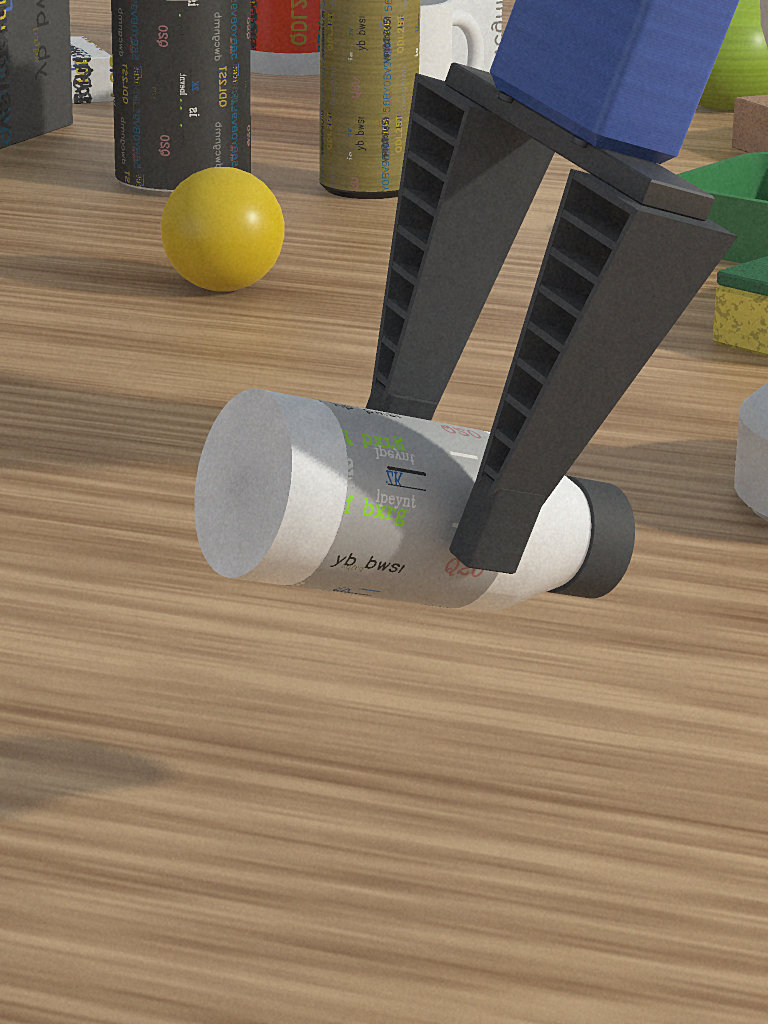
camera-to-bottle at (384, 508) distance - 0.55 metres
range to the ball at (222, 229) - 1.07 metres
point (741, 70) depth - 1.49 metres
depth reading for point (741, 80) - 1.50 metres
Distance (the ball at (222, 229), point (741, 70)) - 0.54 metres
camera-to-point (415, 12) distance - 1.26 metres
